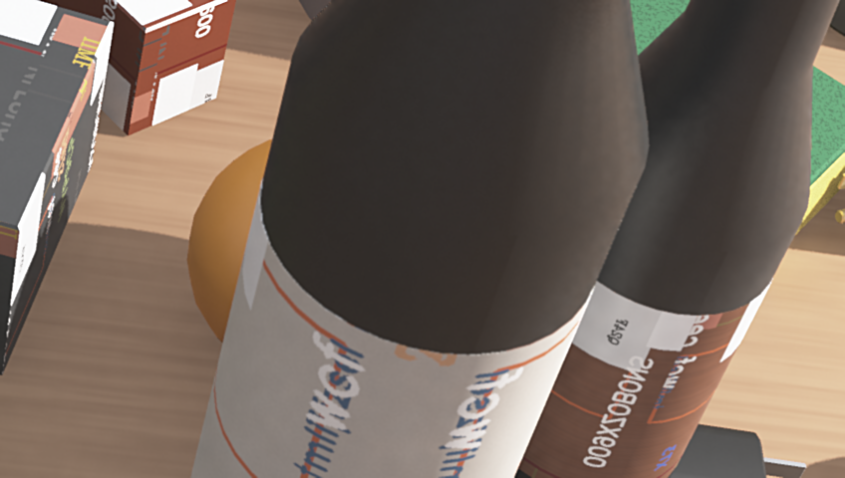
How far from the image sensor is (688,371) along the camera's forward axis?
1.658 feet

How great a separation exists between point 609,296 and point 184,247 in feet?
0.593

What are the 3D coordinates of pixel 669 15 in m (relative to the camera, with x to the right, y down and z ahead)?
(0.085, -0.077, 0.696)

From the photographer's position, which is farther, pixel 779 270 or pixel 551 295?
pixel 779 270

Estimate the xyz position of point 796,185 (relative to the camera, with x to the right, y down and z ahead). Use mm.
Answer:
(88, -13, 476)

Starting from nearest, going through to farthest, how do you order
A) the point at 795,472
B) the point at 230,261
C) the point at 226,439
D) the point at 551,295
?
1. the point at 551,295
2. the point at 226,439
3. the point at 230,261
4. the point at 795,472

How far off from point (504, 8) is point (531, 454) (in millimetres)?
192

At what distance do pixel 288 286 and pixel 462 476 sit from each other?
0.063 m

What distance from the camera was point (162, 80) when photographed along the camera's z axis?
645 mm

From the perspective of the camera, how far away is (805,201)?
19.11 inches

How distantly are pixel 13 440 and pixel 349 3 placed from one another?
21.6cm

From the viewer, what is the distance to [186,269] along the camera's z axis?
618 mm

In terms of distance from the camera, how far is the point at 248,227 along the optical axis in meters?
0.556

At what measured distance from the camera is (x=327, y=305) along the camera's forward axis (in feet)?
1.356

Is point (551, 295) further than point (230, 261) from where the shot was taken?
No

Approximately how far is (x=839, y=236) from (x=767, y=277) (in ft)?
0.703

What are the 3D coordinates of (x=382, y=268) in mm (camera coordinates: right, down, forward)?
(-8, 6, 399)

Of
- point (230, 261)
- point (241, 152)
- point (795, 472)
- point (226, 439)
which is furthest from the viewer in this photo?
point (241, 152)

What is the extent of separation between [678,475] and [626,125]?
0.208 m

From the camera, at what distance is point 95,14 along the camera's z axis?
63.8 centimetres

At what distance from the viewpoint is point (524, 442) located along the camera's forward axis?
46.3 cm

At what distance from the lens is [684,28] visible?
0.461m

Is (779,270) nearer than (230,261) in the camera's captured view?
No
